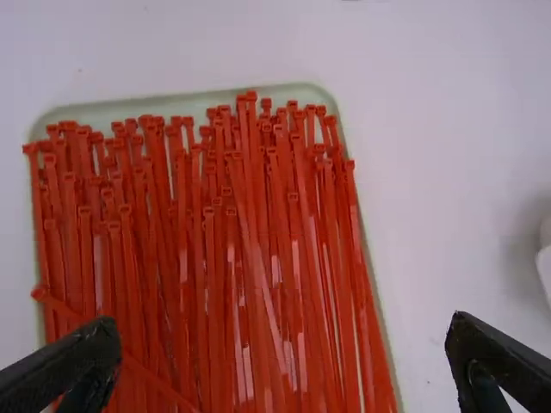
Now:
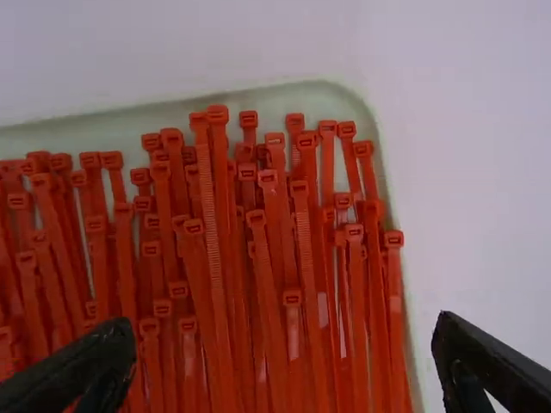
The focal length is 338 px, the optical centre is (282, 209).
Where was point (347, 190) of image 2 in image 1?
[322, 142]
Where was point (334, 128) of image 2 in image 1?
[314, 109]
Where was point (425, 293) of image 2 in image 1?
[372, 205]
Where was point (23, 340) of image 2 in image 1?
[134, 217]
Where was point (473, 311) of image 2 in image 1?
[401, 216]
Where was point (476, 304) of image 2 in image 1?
[403, 212]
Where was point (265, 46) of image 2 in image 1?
[275, 66]
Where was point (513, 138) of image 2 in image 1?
[416, 119]
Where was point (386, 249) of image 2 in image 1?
[345, 170]
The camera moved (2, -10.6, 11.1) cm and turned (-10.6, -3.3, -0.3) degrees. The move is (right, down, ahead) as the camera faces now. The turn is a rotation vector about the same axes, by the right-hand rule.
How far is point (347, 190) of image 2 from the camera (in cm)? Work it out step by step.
Same point in image 1: (322, 142)
Lens distortion: small
Corrected for the turn = (322, 142) rotated by (10.6, 3.3, 0.3) degrees = (345, 73)
Parallax in y = 73 − 190 = -117 px
Pixels from centre = 73 − 209 = -136 px
Depth = (focal length × move down − pixels from centre × move ahead) / parallax = (338 × (-10.6) − (-136) × 11.1) / (-117) = (-3582.8 − (-1509.6)) / (-117) = -2073.2 / (-117) = 17.7 cm
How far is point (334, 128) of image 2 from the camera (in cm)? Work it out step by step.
Same point in image 1: (314, 109)
Lens distortion: small
Corrected for the turn = (314, 109) rotated by (10.6, 3.3, 0.3) degrees = (338, 35)
Parallax in y = 35 − 128 = -93 px
Pixels from centre = 35 − 209 = -174 px
Depth = (focal length × move down − pixels from centre × move ahead) / parallax = (338 × (-10.6) − (-174) × 11.1) / (-93) = (-3582.8 − (-1931.4)) / (-93) = -1651.4 / (-93) = 17.8 cm
